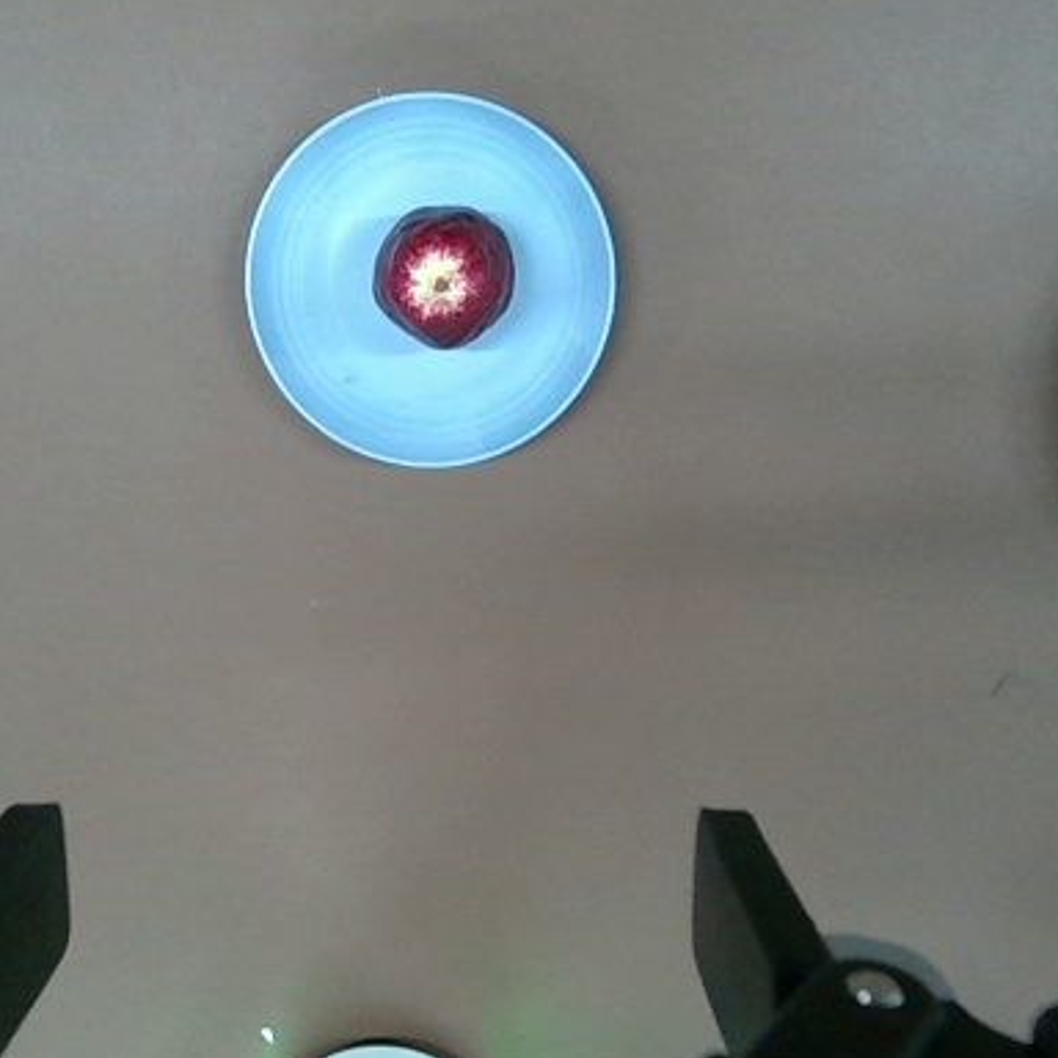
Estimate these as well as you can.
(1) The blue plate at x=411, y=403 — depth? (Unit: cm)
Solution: 60.4
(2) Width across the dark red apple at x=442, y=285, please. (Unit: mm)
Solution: 67
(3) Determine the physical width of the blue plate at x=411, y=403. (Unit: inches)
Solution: 7.8
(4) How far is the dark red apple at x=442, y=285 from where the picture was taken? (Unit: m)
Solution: 0.512
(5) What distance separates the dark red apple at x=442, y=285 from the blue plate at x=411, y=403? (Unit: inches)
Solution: 4.2
